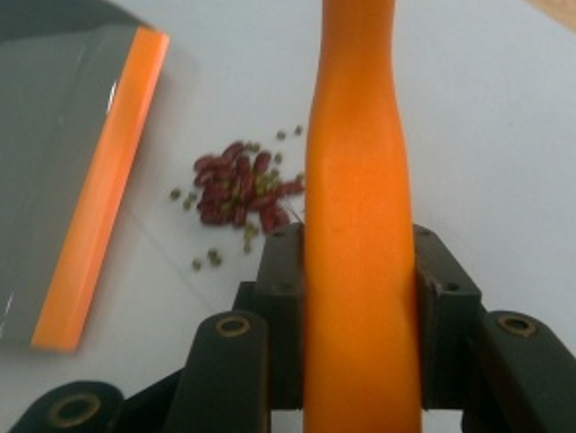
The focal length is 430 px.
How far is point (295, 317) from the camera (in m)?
0.077
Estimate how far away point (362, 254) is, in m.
0.085
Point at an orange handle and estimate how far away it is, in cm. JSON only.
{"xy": [360, 319], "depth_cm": 8.1}
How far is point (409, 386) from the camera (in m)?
0.078
